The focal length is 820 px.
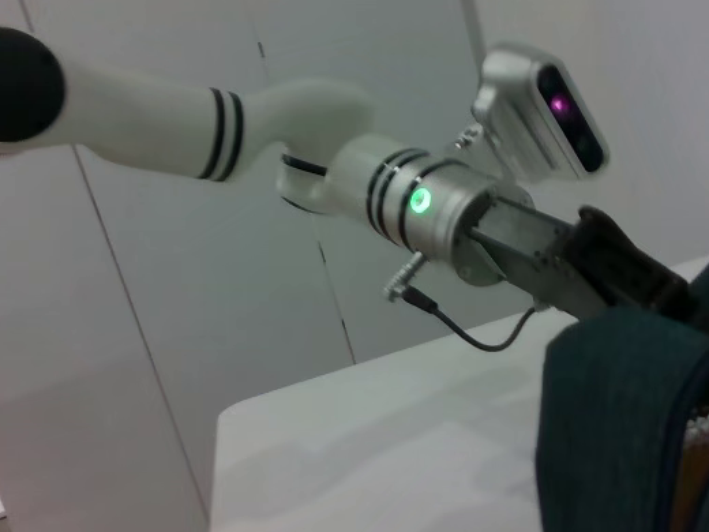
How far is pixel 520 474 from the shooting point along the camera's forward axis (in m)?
0.539

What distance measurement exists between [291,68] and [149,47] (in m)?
0.250

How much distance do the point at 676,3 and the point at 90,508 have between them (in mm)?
1417

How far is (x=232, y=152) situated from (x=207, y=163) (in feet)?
0.055

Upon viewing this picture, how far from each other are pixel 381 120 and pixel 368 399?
85.2cm

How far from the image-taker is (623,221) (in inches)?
43.55

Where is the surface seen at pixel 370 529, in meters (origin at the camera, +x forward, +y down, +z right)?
(0.519, 0.165, 0.010)

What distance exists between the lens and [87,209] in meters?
1.534

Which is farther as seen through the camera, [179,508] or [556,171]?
[179,508]

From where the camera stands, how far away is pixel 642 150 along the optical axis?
0.994 m

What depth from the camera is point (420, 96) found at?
58.15 inches

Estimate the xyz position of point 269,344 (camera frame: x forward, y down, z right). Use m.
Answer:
(1.606, 0.153, -0.166)

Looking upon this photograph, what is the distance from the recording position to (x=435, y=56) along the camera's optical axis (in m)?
1.459

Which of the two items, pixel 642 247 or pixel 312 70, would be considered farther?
pixel 312 70

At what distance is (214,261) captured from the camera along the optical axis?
156.2cm

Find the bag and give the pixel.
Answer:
(641, 438)

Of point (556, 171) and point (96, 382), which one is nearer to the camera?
point (556, 171)

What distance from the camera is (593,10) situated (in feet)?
3.302
